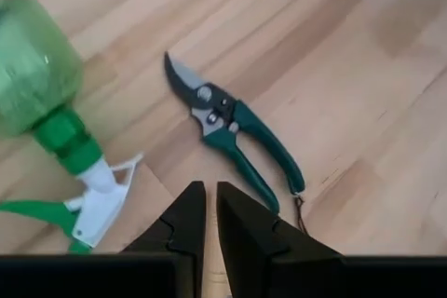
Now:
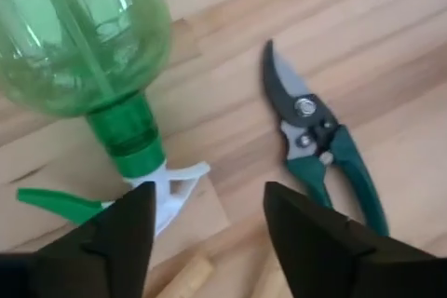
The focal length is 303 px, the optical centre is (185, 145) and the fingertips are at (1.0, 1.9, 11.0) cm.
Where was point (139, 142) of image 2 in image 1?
[77, 142]
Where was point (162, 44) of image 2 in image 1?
[73, 68]
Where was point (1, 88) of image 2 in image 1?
out of view
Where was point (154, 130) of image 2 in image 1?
[87, 133]
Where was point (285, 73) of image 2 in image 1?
[183, 73]
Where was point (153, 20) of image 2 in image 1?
[62, 55]
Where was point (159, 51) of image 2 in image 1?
[71, 73]
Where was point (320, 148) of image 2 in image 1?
[226, 121]
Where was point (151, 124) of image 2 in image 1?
[84, 128]
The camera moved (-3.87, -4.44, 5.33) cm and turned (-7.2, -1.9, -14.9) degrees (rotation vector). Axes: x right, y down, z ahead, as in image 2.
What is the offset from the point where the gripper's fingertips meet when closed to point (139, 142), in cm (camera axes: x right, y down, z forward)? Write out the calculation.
Match in image 1: (77, 142)
Lens distortion: small
Without the rotation = (77, 142) rotated by (7.2, 1.9, 14.9) degrees = (96, 78)
Shift in y = 78 - 142 = -64 px
Pixels from centre = 78 - 145 = -67 px
Depth = (focal length * move down - pixels from centre * move ahead) / shift = (303 * (-4.44) - (-67) * 5.33) / (-64) = (-1345.32 - (-357.11)) / (-64) = -988.21 / (-64) = 15.4 cm
Right of the camera = (x - centre x) * depth / focal length = (139 - 185) * 15.4 / 303 = -2.3 cm
Down from the camera = (y - centre y) * depth / focal length = (142 - 145) * 15.4 / 303 = -0.2 cm
From the fingertips = (right, down, depth) - fingertips = (-2.3, -0.2, 15.4) - (1.0, 1.9, 11.0) = (-3.3, -2.1, 4.4) cm
Would the fingertips close on that exact spot? no
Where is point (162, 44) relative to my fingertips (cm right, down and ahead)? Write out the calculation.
Match in image 1: (73, 68)
Lens distortion: small
Without the rotation = (73, 68) rotated by (7.2, 1.9, 14.9) degrees = (109, 1)
Shift in x = 109 - 162 = -53 px
Pixels from centre = 109 - 185 = -76 px
Depth = (focal length * move right - pixels from centre * move ahead) / shift = (303 * (-3.87) - (-76) * 5.33) / (-53) = (-1172.61 - (-405.08)) / (-53) = -767.53 / (-53) = 14.5 cm
Right of the camera = (x - centre x) * depth / focal length = (162 - 185) * 14.5 / 303 = -1.1 cm
Down from the camera = (y - centre y) * depth / focal length = (44 - 145) * 14.5 / 303 = -4.8 cm
From the fingertips = (right, down, depth) - fingertips = (-1.1, -4.8, 14.5) - (1.0, 1.9, 11.0) = (-2.1, -6.7, 3.5) cm
Would the fingertips close on that exact spot? no
